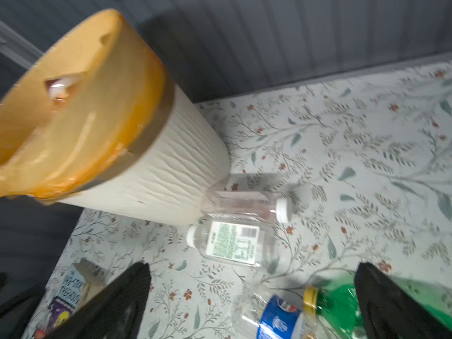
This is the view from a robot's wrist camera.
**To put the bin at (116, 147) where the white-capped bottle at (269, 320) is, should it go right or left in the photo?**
right

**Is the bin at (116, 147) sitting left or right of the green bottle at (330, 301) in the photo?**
left

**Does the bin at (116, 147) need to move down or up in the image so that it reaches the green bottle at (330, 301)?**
down

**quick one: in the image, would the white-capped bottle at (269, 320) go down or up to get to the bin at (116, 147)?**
up

